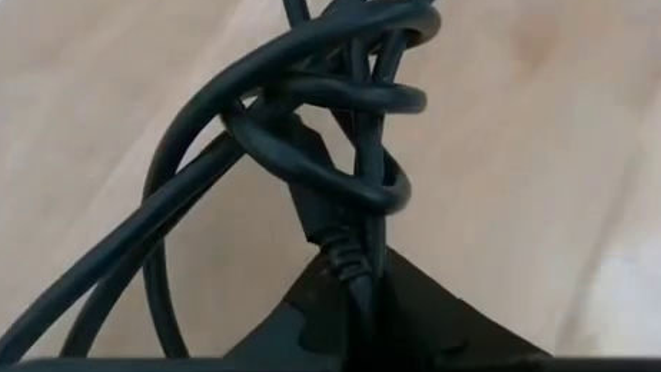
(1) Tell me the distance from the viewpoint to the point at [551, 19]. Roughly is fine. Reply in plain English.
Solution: The camera is separated from the point at [551, 19] by 162 mm.
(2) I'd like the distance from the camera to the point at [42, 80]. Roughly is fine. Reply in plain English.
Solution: From the viewpoint of this photo, the point at [42, 80] is 112 mm away.
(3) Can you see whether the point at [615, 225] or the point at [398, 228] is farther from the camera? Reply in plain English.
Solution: Of the point at [615, 225] and the point at [398, 228], the more distant from the viewpoint is the point at [615, 225].
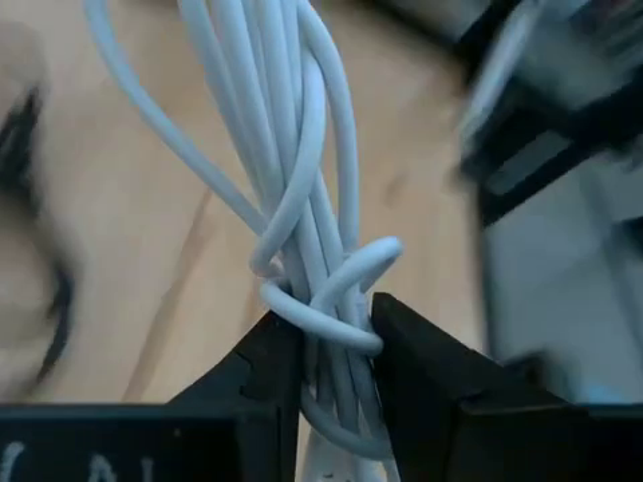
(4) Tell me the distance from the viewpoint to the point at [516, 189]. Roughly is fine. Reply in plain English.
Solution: The camera is separated from the point at [516, 189] by 665 mm.
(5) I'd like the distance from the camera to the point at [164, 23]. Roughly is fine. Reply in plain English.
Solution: From the viewpoint of this photo, the point at [164, 23] is 363 mm away.
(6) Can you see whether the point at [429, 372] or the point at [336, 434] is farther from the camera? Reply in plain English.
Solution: Of the point at [429, 372] and the point at [336, 434], the more distant from the viewpoint is the point at [336, 434].
